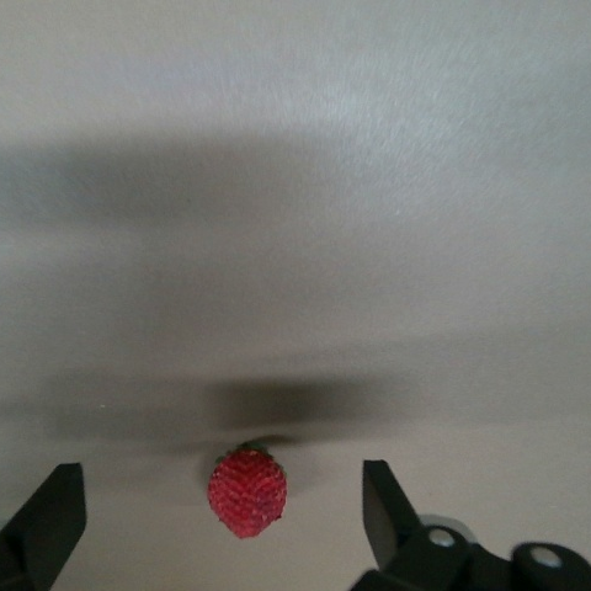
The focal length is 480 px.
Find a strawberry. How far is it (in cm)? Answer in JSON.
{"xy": [248, 486], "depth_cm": 19.2}
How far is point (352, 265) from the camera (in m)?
0.180
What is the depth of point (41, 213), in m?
0.178
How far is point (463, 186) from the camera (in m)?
0.171
